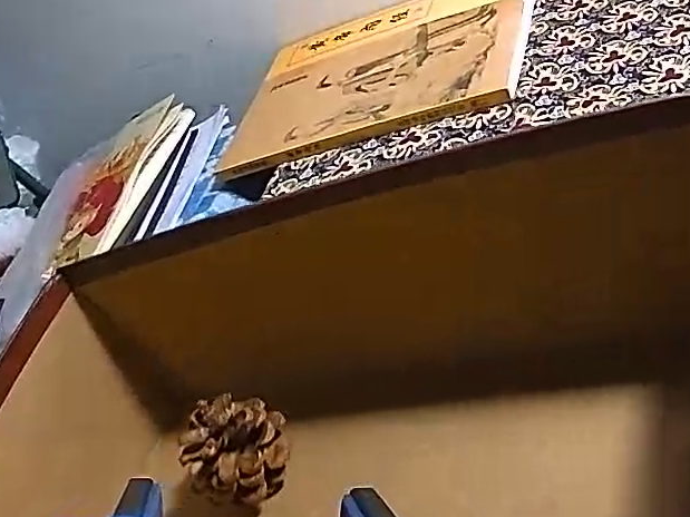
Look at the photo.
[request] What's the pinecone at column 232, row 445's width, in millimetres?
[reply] 49 mm
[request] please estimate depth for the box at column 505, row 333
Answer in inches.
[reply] 14 in
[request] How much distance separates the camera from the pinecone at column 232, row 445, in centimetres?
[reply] 37 cm
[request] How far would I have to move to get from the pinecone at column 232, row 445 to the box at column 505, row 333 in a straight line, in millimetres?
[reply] 130 mm
